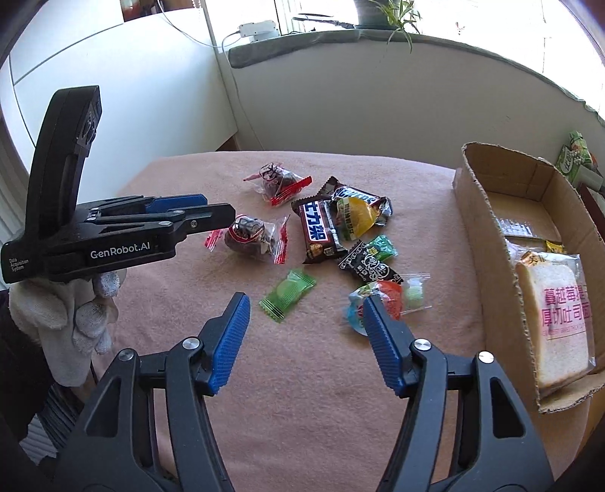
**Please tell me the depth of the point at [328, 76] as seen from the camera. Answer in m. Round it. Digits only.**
0.53

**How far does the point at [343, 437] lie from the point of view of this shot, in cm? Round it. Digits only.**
10

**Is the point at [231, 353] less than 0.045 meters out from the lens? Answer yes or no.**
No.

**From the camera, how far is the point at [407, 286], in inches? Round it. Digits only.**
6

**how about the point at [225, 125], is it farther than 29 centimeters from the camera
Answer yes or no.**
Yes.

